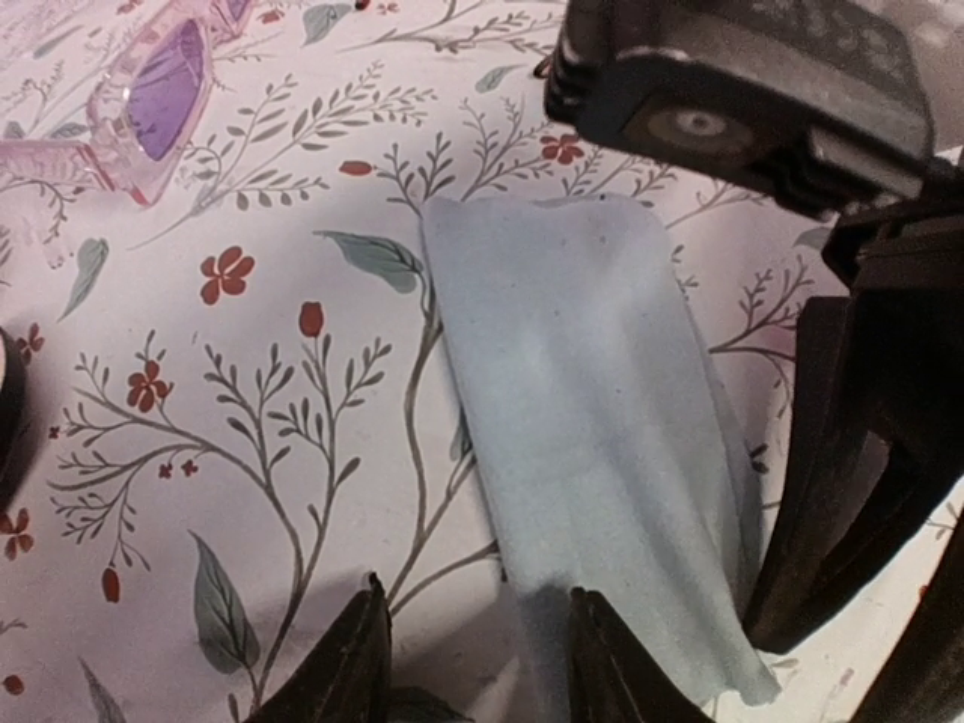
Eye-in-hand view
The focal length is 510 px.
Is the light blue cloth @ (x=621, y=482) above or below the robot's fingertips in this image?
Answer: Above
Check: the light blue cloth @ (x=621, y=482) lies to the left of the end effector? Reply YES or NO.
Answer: NO
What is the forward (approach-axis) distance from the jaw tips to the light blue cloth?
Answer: Approx. 1.0 in
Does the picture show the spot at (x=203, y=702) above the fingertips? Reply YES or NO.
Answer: NO
